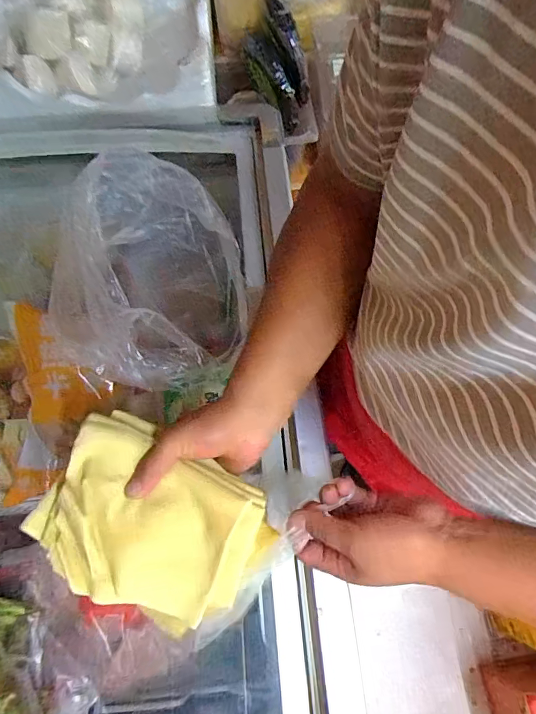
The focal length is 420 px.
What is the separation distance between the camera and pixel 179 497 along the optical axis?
391mm

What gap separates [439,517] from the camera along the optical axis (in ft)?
1.14

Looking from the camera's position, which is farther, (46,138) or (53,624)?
(46,138)

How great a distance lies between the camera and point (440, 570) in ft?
1.08

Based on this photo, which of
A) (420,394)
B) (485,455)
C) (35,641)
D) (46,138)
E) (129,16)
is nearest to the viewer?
(485,455)

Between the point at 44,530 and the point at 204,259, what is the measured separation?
0.41 m

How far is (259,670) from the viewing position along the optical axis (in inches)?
22.05

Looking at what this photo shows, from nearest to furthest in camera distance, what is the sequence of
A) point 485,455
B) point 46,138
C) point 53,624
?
point 485,455, point 53,624, point 46,138

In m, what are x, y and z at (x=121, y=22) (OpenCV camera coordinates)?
(-0.272, -0.625, 0.787)

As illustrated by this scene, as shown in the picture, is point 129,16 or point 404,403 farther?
point 129,16

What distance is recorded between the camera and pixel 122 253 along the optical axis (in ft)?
2.00

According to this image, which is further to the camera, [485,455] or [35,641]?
[35,641]

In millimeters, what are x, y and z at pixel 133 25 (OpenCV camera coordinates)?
(-258, -634, 807)

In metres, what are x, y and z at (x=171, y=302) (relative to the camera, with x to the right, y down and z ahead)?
(-0.139, -0.078, 0.604)

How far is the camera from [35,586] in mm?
543

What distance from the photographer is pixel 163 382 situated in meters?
0.52

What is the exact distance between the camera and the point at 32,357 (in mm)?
657

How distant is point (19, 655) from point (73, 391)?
34.0 centimetres

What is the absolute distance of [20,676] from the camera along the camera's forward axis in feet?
1.31

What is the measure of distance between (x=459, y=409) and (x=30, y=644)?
47.9 centimetres

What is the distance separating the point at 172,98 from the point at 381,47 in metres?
0.62

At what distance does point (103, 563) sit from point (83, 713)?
0.625 ft
